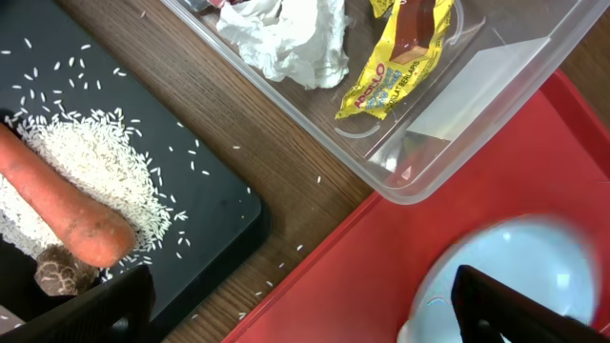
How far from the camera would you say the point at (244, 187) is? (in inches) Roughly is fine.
about 10 inches
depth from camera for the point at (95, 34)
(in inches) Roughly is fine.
about 9 inches
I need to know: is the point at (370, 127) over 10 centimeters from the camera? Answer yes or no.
yes
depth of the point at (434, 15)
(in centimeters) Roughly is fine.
about 20 centimeters
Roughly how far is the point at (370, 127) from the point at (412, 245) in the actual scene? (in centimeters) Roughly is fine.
about 11 centimeters
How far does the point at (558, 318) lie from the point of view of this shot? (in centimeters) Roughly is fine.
about 6 centimeters
